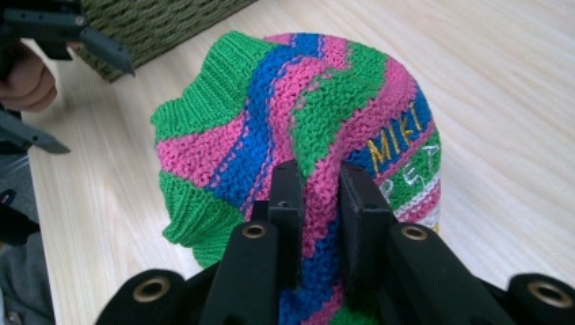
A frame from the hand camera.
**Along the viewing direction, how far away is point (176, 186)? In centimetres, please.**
10.2

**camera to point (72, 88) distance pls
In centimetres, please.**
34.4

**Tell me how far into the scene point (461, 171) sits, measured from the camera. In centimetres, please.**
21.7

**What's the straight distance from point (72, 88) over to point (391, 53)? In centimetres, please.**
35.7

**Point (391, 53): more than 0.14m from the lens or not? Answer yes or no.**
Yes

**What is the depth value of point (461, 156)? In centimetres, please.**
22.2

